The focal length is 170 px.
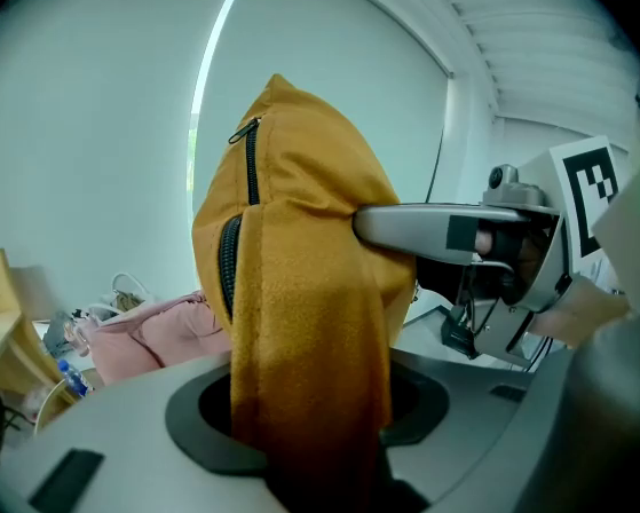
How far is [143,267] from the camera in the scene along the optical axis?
0.542m

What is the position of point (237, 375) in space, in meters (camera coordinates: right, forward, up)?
(-0.035, 0.061, -0.052)

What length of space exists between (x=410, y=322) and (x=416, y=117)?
1959 mm

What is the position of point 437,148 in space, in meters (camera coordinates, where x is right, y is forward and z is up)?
(1.042, 1.233, 0.944)

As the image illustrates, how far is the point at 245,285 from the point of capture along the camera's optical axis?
0.245 ft

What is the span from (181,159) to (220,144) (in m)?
0.161

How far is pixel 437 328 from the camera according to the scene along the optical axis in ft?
5.654

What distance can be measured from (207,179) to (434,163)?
5.546 feet

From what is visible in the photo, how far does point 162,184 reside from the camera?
483 millimetres

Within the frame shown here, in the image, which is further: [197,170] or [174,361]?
[197,170]

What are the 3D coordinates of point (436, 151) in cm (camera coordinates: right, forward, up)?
(102.8, 124.2, 91.2)

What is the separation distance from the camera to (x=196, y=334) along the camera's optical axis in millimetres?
364

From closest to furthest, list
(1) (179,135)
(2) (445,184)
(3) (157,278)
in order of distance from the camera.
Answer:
(1) (179,135) < (3) (157,278) < (2) (445,184)

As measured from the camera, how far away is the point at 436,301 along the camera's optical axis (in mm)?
2025

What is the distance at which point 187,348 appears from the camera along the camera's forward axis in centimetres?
33.1

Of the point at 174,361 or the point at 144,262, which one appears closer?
the point at 174,361

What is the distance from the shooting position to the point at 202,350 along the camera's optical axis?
366mm

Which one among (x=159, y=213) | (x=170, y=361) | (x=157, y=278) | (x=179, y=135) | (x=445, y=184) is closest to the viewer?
(x=170, y=361)

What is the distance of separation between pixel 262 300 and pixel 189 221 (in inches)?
29.75

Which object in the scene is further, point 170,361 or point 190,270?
point 190,270

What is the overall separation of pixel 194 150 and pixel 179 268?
1.686 ft

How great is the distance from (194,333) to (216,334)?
0.064 m

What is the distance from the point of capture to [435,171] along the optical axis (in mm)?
1338
